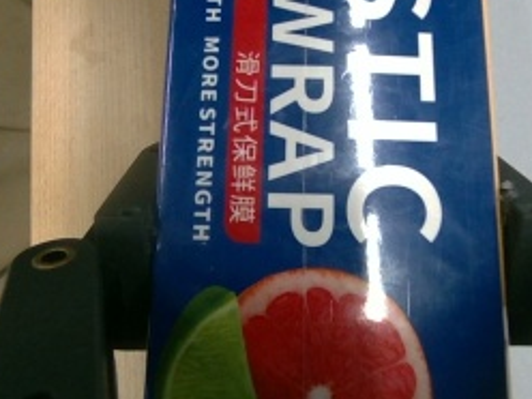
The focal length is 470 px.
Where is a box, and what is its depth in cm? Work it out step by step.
Position in the image: (329, 166)
Opposite edges: (164, 156), (492, 156)
Apparent span = 492 - 164 = 328 px
True span: about 5.3 cm
Depth = focal length * true span / apparent span = 470 * 5.3 / 328 = 7.6 cm
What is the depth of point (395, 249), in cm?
7.2
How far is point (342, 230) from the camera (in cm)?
7.3
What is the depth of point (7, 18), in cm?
22.4
